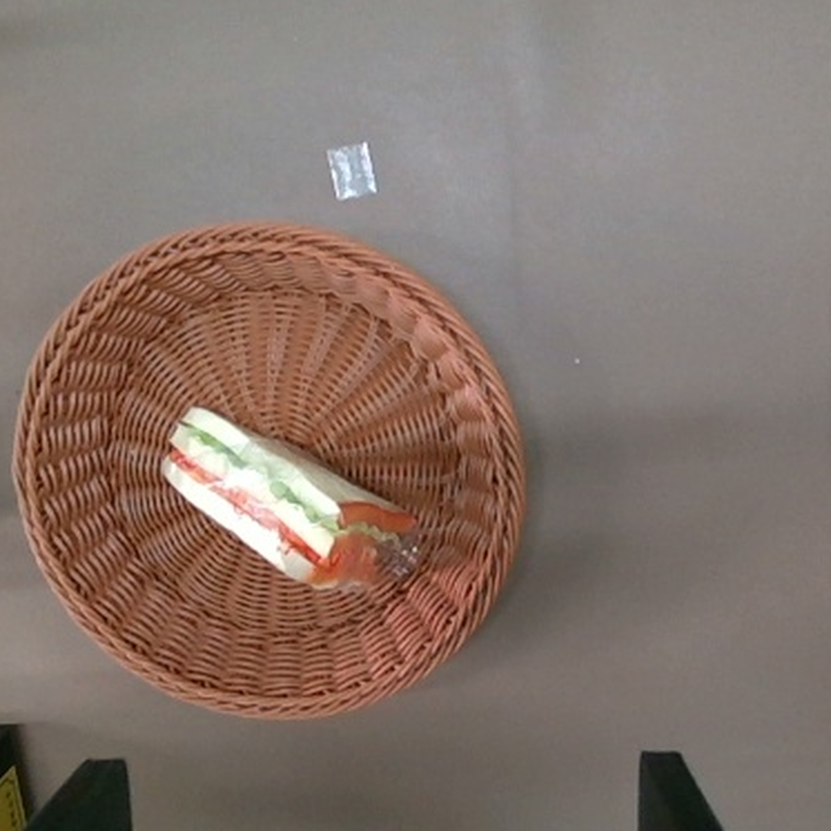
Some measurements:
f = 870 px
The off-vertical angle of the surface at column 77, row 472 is 31 deg.
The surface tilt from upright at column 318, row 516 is 48 deg.
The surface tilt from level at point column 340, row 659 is 58 deg.
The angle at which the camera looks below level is 80 deg.
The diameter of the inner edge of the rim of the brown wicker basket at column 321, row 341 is 27.5 centimeters.
